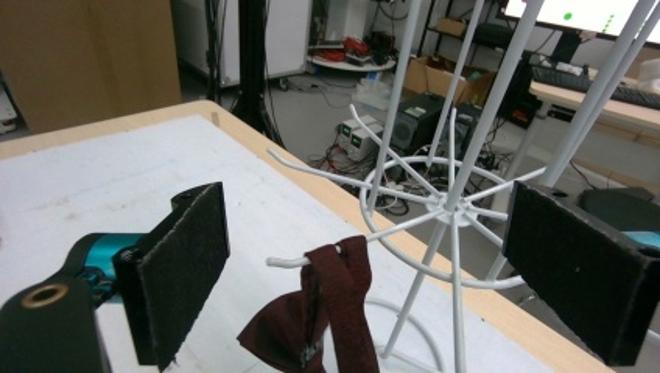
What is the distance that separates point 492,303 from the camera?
394 millimetres

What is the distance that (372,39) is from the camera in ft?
10.66

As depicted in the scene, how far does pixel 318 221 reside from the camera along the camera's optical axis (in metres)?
0.46

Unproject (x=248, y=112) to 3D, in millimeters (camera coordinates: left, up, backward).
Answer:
(374, 336, -1549)

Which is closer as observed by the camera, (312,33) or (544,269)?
(544,269)

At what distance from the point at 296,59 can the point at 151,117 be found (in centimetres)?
213.5

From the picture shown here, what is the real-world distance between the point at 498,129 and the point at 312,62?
162.0 cm

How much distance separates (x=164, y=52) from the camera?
1849mm

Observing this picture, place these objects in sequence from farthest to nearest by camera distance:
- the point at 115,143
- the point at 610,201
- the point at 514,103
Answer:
the point at 514,103
the point at 610,201
the point at 115,143

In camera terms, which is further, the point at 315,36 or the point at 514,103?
the point at 315,36

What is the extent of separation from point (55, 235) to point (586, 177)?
2512 millimetres

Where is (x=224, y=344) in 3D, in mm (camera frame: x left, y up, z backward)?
(96, -146, -309)

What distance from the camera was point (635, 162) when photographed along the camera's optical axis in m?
1.45

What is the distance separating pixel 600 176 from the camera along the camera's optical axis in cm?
196.4

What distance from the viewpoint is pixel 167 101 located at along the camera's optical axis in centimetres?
199.1

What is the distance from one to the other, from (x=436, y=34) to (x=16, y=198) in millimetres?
3344

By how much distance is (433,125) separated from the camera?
5.561 ft
